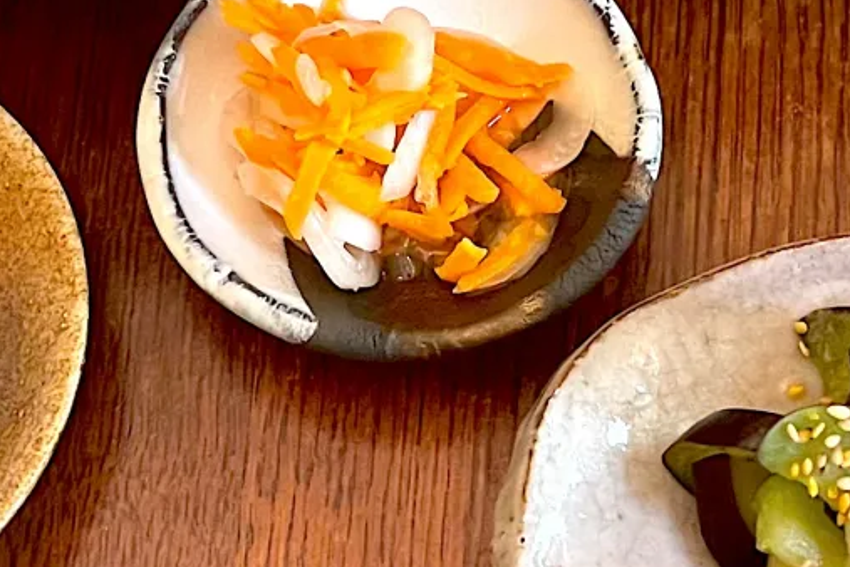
Measured from the camera, the spot at pixel (x=585, y=31) is 0.438 meters away.
The camera is separated from the orange carrot at (x=495, y=61) by 0.438 meters.
Measured in 3D, the distance from the orange carrot at (x=495, y=61) to the spot at pixel (x=585, y=31) is 0.017 meters.
Judging by eye, the spot at pixel (x=716, y=213) is 0.433 meters from the camera.
The range from the camera to the spot at pixel (x=7, y=156) is 0.440 meters.
The range from the camera to the spot at pixel (x=518, y=78) is 0.436 meters.
